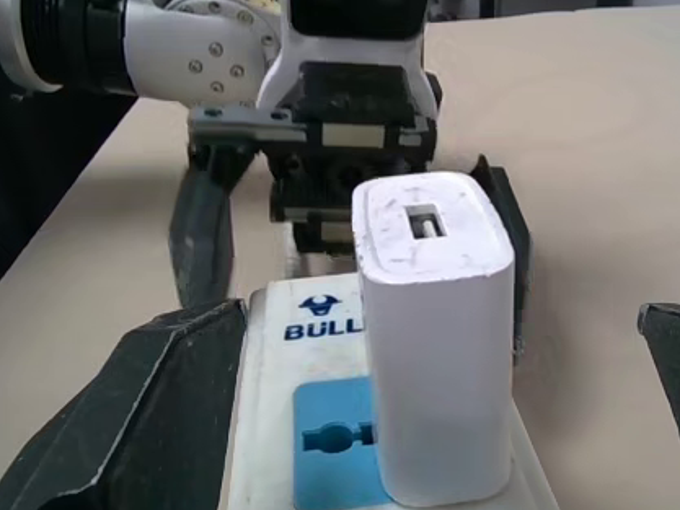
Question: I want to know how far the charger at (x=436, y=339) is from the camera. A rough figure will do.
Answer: Roughly 4 inches from the viewpoint.

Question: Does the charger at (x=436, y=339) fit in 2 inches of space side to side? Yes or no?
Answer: yes

